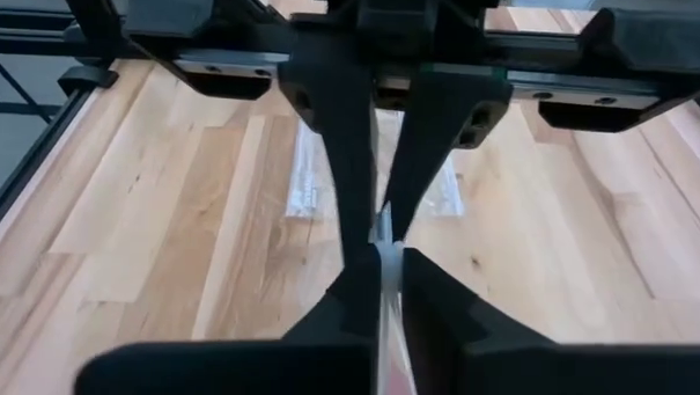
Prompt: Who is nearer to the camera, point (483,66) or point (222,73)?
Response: Point (483,66).

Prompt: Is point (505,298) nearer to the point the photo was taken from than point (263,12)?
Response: No.

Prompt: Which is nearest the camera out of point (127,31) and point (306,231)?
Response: Point (127,31).

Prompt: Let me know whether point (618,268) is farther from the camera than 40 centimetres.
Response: No.

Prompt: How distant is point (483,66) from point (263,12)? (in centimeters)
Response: 8.5 centimetres.

